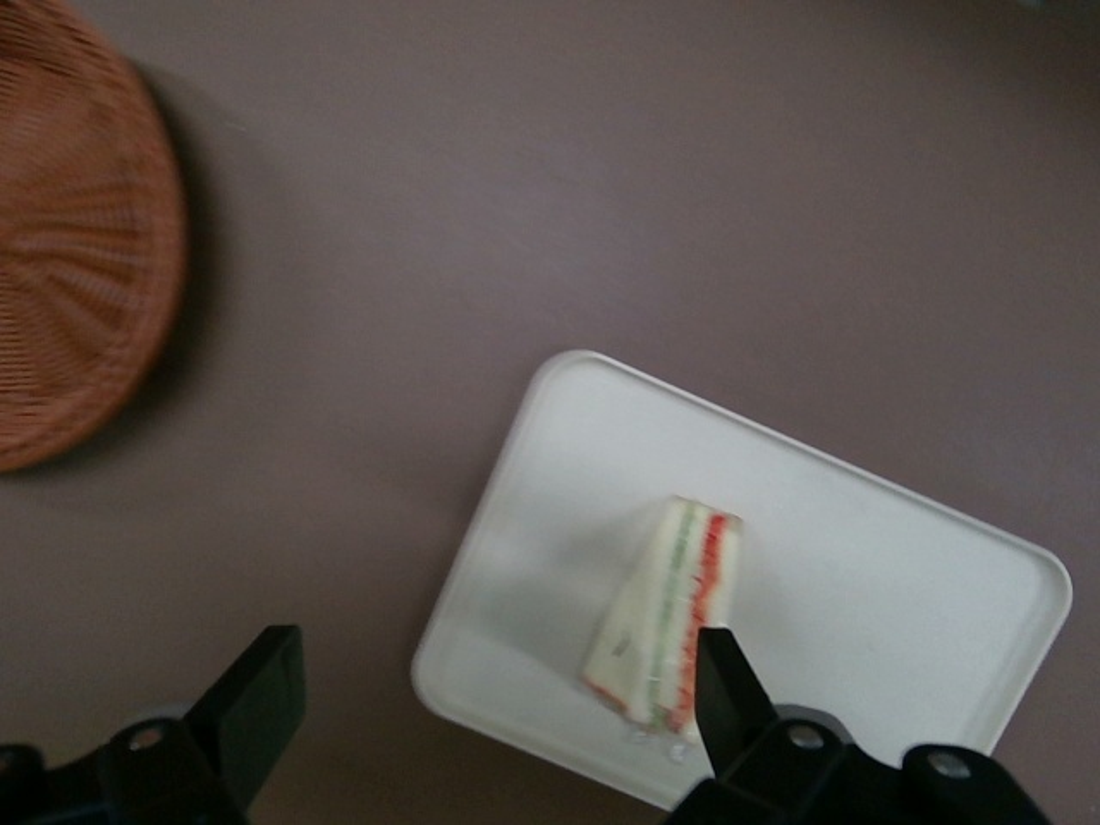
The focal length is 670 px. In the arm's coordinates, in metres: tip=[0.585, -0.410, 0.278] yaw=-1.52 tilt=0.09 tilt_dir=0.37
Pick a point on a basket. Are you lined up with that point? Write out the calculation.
Basket: at (90, 181)
Where the gripper would land: (546, 468)
Error right in the image ≈ -0.278 m
Error up in the image ≈ 0.185 m
Image right, in the arm's axes = (cos(yaw), sin(yaw)) = (cos(-1.52), sin(-1.52)) = (0.051, -0.999)
Image up, in the arm's axes = (-sin(yaw), cos(yaw)) = (0.999, 0.051)
Move = error right · image right + error up · image up = -0.278 · (0.051, -0.999) + 0.185 · (0.999, 0.051) = (0.171, 0.287) m
Goal = tip + move = (0.585, -0.410) + (0.171, 0.287) = (0.756, -0.123) m
Length of the move = √(0.171² + 0.287²) = 0.334 m
Lined up (within 0.02 m)? 0.334 ≥ 0.02, so no
